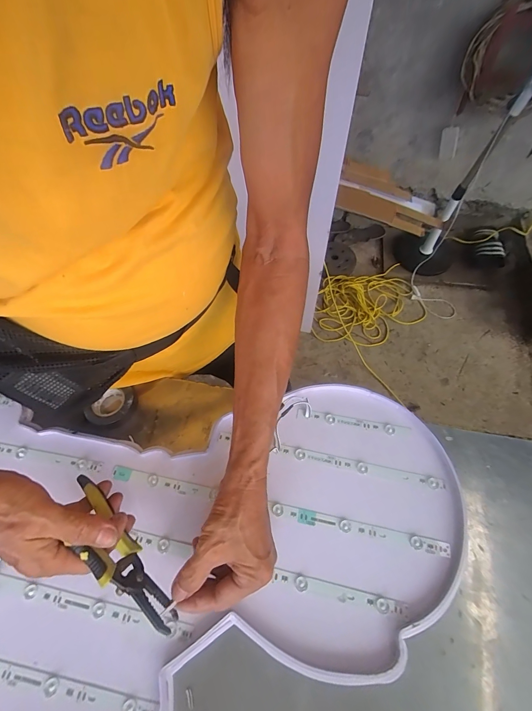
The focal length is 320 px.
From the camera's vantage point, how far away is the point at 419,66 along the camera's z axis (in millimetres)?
1219

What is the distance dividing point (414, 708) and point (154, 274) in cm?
46.4

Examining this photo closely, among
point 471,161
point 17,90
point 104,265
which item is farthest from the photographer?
point 471,161

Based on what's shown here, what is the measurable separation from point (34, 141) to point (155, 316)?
163 mm

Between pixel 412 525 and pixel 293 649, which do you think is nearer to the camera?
pixel 293 649

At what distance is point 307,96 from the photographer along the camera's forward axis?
0.712 ft

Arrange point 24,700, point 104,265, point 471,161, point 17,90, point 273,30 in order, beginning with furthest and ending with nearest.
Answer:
point 471,161, point 24,700, point 104,265, point 273,30, point 17,90

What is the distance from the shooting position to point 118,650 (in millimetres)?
317

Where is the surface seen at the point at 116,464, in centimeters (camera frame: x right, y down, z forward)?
(-18.8, 13.6, 40.8)

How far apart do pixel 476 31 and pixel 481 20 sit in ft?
0.089

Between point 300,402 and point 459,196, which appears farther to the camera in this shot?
point 459,196

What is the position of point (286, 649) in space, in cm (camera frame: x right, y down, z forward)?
(1.9, 28.2, 31.2)

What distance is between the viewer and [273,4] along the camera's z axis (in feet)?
0.575

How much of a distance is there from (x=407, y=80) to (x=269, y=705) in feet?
5.828

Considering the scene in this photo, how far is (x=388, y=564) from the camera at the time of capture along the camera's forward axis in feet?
1.137

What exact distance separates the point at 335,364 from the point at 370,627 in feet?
3.689

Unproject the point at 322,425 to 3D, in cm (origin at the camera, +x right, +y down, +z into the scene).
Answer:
(7.5, 9.2, 43.0)

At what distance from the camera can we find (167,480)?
1.301 feet

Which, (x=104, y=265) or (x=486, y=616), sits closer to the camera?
(x=104, y=265)

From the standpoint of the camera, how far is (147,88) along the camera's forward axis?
180 millimetres

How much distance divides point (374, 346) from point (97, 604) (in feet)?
4.397

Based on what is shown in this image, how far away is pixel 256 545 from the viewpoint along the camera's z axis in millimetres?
292

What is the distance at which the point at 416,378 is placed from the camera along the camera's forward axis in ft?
4.423
